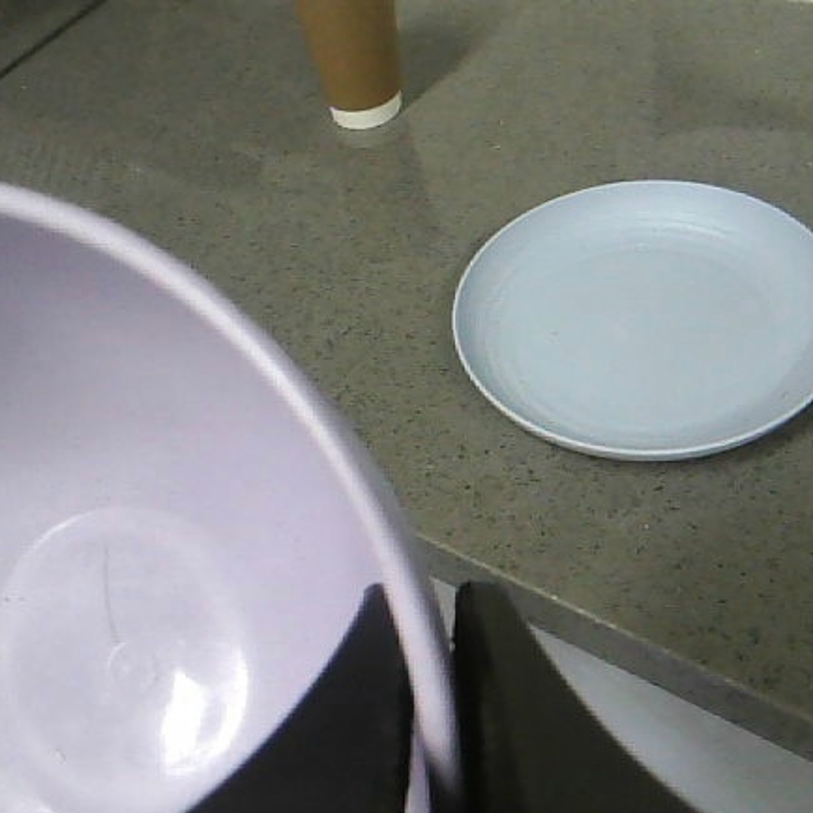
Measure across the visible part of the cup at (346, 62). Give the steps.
Physical size ≈ 6.0 cm
Opposite edges: (317, 65), (398, 59)
Size in the image = √((398 - 317)² + (65 - 59)²) = 81 px
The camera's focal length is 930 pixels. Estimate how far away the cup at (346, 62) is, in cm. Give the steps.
Distance from the camera = focal length · physical size / size in the image = 930 · 6.0 / 81 = 68.9 cm
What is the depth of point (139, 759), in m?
0.154
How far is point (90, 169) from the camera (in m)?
0.749
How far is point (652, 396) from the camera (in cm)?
50.6
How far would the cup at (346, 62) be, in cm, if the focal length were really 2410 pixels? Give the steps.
Distance from the camera = focal length · physical size / size in the image = 2410 · 6.0 / 81 = 178.5 cm
